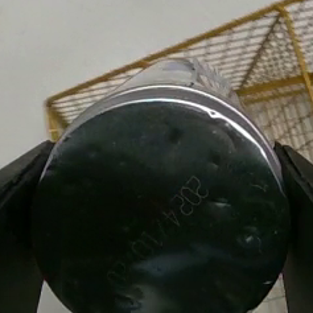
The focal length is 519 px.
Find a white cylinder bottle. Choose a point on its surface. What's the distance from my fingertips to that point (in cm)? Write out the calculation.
Where the fingertips would meet: pixel (167, 156), depth ≈ 14.9 cm
White cylinder bottle: pixel (160, 217), depth ≈ 11.0 cm
Ahead = object depth − fingertip depth = 11.0 − 14.9 = -3.9 cm
Right of the fingertips ≈ 0.0 cm
Down from the fingertips ≈ 0.9 cm
Total distance = √(ahead² + right² + down²) = √((-3.9)² + 0.0² + 0.9²) = 4.0 cm
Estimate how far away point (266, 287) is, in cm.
11.3
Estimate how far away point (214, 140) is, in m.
0.109
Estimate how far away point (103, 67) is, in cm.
47.9
